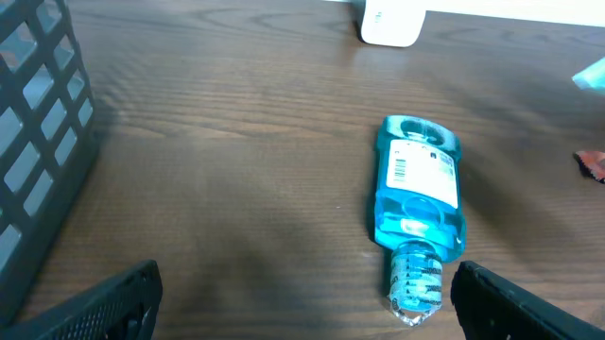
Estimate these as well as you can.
**Is the pointing axis of your fingers within 2 in of the barcode near (400, 161)? Answer yes or no.**
No.

**What is the separation between the fingertips and the red snack packet? Answer in inches. Leave out the unit.**
15.7

**How far ahead, along the approach direction, is the barcode near (400, 161) from the gripper fingers? Answer in inches. Leave out the unit.**
6.2

